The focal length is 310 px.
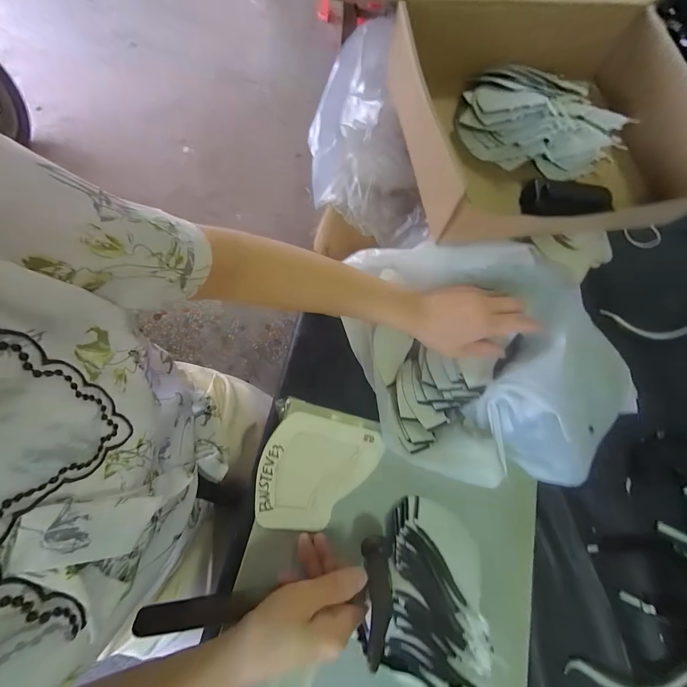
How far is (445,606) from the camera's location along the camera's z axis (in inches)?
10.52

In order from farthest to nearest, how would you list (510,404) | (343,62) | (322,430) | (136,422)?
(343,62), (322,430), (510,404), (136,422)

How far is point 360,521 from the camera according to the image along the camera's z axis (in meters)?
0.324

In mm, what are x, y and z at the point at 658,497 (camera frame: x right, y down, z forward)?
(367, 180, 366)

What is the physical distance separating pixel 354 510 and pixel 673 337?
1.587ft

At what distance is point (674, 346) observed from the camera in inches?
16.58

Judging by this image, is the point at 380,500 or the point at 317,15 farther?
the point at 317,15

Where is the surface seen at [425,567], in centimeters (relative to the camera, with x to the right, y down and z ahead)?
(7.5, 20.5, 28.7)

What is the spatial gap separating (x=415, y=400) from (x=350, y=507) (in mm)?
135

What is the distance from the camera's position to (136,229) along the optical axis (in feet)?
0.720

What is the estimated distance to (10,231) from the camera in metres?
0.165

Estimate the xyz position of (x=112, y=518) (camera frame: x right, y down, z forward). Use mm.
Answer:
(-152, 116, 207)

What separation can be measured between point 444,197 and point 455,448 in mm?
315

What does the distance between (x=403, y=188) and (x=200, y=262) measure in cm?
33.4

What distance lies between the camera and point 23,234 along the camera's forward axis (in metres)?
0.170

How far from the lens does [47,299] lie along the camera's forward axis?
18.1 cm

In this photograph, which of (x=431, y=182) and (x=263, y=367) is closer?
(x=431, y=182)

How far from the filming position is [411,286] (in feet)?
1.225

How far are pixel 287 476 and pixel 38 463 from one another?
0.213 metres

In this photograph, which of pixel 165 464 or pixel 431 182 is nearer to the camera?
pixel 165 464

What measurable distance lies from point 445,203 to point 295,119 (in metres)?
1.527

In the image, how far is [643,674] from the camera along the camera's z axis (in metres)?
0.309

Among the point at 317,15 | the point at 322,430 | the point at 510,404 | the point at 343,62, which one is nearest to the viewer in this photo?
the point at 510,404
